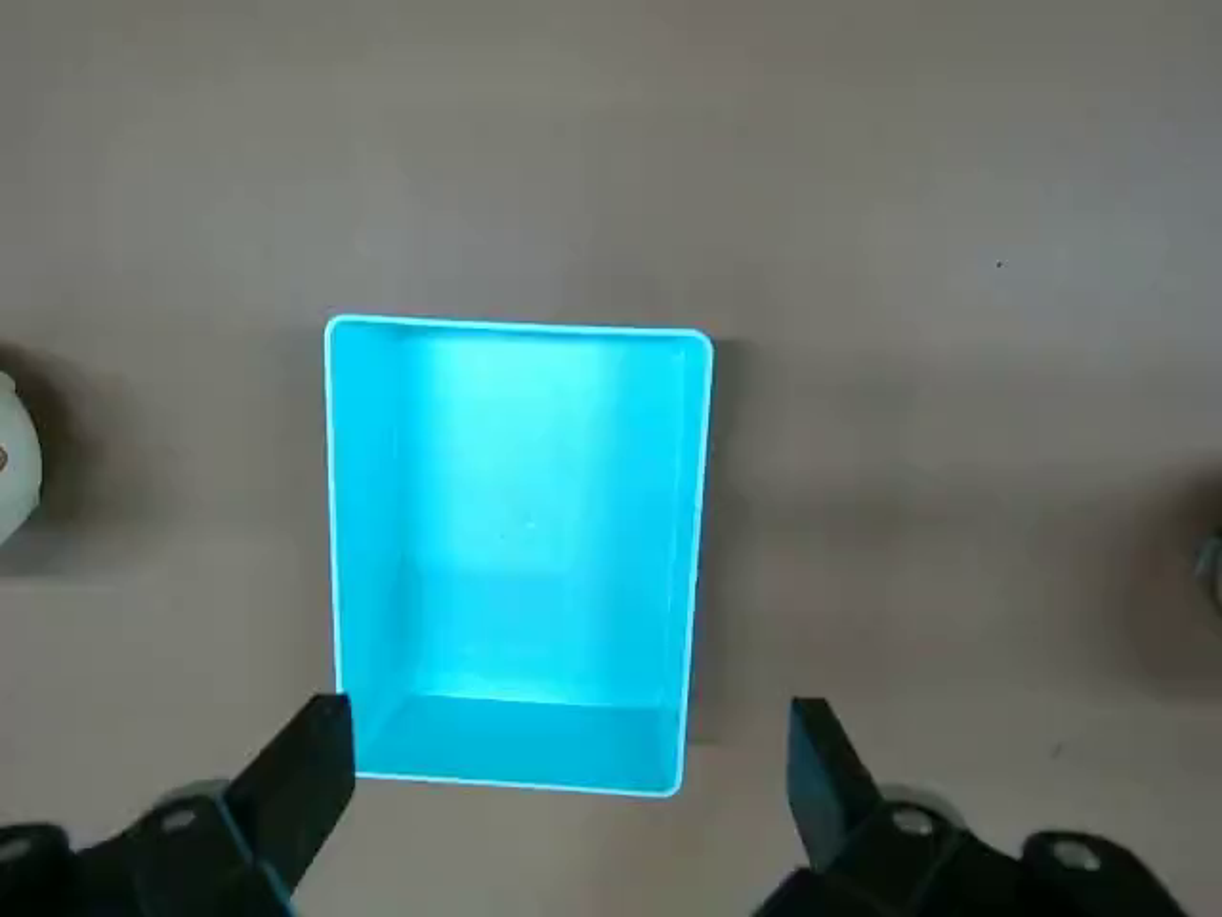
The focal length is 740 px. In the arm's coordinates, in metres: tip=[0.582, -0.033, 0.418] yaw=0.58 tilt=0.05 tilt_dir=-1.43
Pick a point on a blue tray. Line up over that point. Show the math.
Blue tray: pixel (512, 556)
Going straight down, the gripper lands at: (624, 441)
Offset right in the picture ~ -0.089 m
Offset up in the picture ~ -0.092 m
Picture right, in the arm's axes = (cos(yaw), sin(yaw)) = (cos(0.58), sin(0.58)) = (0.836, 0.548)
Picture up, in the arm's axes = (-sin(yaw), cos(yaw)) = (-0.548, 0.836)
Move = offset right * picture right + offset up * picture up = -0.089 * (0.836, 0.548) + (-0.092) * (-0.548, 0.836) = (-0.024, -0.126) m
New position = tip + move = (0.582, -0.033) + (-0.024, -0.126) = (0.558, -0.159) m
Distance to move = sqrt((-0.024)**2 + (-0.126)**2) = 0.128 m
Lined up already (within 0.02 m)? 0.128 >= 0.02, so no
